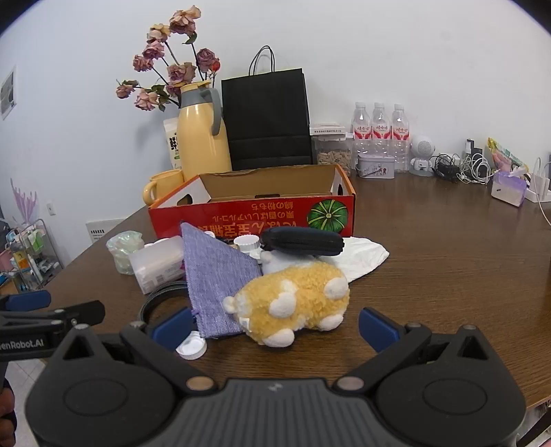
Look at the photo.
How big is the depth gap between point (83, 182) and point (229, 310)? -> 81.8cm
Need depth of point (439, 371) from the camera. -> 5.2cm
What's the as-the-crow-flies distance from point (494, 240) to point (83, 182)? -> 158.8cm
Work out how far point (287, 307) is from the camera's viewpoint. -> 18.4cm
